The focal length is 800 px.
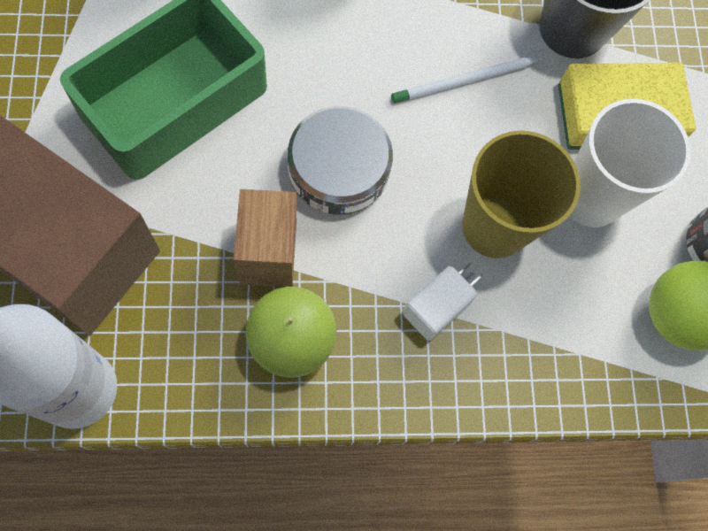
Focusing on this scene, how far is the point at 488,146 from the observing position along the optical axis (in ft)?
1.91

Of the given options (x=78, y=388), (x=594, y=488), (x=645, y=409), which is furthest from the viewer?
(x=594, y=488)

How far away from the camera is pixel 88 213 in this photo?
1.837 feet

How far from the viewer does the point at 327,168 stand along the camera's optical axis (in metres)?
0.64

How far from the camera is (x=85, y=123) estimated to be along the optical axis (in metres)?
0.66

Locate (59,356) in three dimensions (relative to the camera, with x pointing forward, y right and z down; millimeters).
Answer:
(472, -173, 53)

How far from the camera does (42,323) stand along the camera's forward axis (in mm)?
467

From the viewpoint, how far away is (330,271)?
648 mm

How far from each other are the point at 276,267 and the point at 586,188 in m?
0.24

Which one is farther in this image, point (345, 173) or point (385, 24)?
point (385, 24)

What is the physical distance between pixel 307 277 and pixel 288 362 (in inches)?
3.72

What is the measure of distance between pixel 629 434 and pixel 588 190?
0.19 m

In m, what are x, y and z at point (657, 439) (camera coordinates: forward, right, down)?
(0.643, 0.242, 0.139)

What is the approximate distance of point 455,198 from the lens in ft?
2.21

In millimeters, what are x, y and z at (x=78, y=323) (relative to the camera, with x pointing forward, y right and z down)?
(584, -200, 42)

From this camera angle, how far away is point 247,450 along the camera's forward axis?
133.4 cm

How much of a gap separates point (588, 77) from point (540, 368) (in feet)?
0.82

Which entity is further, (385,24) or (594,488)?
(594,488)

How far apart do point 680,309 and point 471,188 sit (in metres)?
0.18

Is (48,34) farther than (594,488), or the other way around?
(594,488)

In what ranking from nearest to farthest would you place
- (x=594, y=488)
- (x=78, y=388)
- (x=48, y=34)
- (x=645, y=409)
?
1. (x=78, y=388)
2. (x=645, y=409)
3. (x=48, y=34)
4. (x=594, y=488)

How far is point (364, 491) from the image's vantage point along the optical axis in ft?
4.35

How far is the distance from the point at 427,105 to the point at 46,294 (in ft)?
1.15
